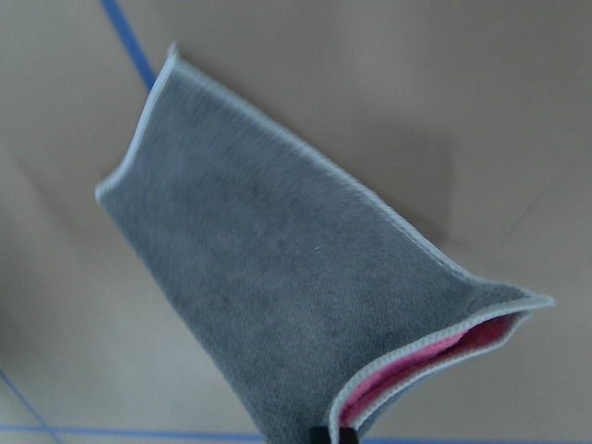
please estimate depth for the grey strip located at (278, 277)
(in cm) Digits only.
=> 24.9
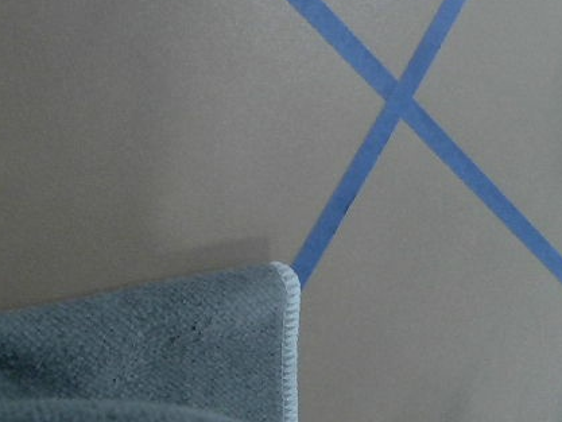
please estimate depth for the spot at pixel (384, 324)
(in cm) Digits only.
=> 26.3
